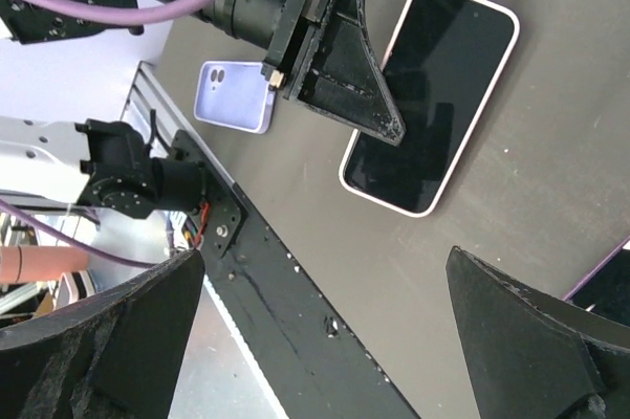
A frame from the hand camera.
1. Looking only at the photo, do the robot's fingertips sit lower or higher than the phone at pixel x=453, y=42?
lower
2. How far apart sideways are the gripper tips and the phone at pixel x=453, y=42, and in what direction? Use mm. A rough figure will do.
right 89
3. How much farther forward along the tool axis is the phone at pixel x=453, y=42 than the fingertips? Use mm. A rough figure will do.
196
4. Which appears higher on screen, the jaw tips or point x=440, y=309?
the jaw tips
